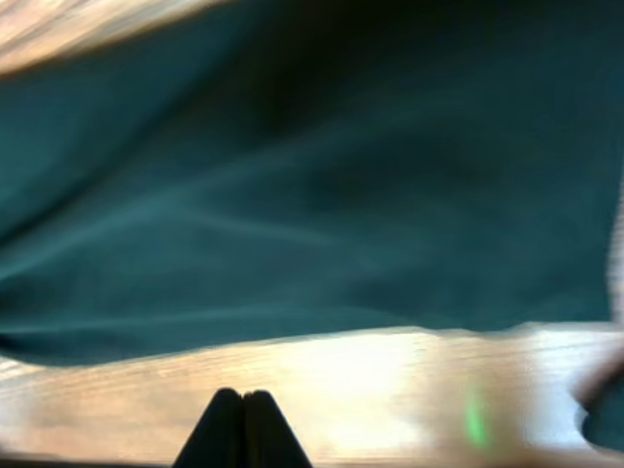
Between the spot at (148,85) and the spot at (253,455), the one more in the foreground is the spot at (253,455).
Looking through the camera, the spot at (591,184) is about 152mm away.
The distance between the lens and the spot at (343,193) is 160mm.
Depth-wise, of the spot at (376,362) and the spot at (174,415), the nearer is the spot at (376,362).
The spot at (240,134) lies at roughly 145mm from the camera.
